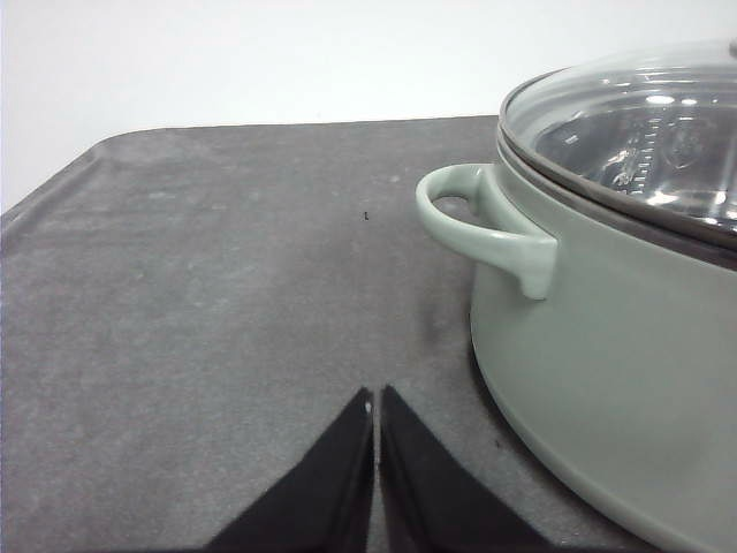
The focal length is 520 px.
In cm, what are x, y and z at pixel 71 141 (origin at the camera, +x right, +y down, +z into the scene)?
(-43.1, -18.6, 72.8)

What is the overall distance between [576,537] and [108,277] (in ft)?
1.198

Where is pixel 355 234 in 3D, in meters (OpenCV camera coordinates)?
(-0.024, -0.036, 0.453)

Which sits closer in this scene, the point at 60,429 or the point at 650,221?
the point at 650,221

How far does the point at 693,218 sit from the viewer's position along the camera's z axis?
0.457ft

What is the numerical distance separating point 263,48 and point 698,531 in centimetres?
67.7

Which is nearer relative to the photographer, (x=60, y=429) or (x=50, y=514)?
(x=50, y=514)

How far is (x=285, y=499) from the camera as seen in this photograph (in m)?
0.079

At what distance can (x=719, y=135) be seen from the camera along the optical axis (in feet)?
1.008

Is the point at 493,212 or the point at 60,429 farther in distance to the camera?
the point at 60,429

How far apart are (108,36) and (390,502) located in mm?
746

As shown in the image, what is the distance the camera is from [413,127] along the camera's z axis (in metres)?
0.701

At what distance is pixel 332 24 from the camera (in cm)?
66.0

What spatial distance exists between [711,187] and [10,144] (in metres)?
0.830

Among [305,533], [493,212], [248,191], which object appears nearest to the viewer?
[305,533]

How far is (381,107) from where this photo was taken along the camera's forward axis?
71.8 cm

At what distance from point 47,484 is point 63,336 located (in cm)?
12.2

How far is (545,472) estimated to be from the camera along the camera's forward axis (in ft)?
0.809

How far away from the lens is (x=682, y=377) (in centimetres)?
15.6

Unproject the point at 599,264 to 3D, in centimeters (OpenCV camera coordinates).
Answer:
(6.8, -0.4, 16.5)

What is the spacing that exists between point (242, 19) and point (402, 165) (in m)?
0.285

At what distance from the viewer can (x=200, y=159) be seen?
2.051ft

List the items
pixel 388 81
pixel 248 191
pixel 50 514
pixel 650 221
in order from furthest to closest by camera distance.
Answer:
1. pixel 388 81
2. pixel 248 191
3. pixel 50 514
4. pixel 650 221
